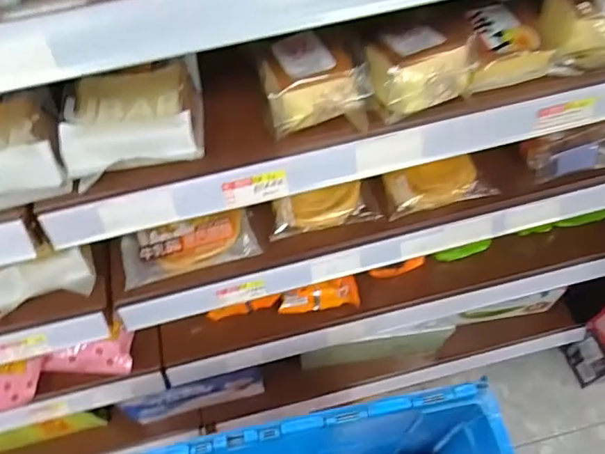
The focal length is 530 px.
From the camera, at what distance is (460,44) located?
1.649ft

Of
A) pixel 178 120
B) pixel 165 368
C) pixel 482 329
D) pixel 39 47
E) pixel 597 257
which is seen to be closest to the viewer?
pixel 39 47

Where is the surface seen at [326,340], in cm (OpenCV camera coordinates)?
(4.5, 21.1, 98.6)

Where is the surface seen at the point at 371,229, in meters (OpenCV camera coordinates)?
(0.096, 0.003, 0.735)

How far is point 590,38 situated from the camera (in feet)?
1.765

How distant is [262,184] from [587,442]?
122.0cm

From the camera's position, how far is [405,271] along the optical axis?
0.988m

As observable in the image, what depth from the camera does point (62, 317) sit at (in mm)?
699

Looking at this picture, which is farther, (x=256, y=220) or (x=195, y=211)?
(x=256, y=220)

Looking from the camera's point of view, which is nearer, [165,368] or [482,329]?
[165,368]

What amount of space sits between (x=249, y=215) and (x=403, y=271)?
14.71 inches

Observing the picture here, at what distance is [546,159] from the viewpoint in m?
0.753

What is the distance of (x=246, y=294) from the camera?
0.728m

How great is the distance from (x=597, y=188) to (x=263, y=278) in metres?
0.504

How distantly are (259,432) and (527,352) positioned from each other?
96.3 centimetres

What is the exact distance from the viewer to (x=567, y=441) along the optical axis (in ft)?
4.372

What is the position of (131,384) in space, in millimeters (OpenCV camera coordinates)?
(-298, 274, 928)

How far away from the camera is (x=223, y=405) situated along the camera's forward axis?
1.194 meters

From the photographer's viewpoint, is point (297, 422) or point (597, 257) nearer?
point (297, 422)

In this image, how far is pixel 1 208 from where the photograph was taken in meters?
0.497

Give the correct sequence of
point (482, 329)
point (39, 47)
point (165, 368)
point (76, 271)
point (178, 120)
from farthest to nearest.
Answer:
point (482, 329)
point (165, 368)
point (76, 271)
point (178, 120)
point (39, 47)

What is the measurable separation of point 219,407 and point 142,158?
843 mm

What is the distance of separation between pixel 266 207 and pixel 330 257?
0.114m
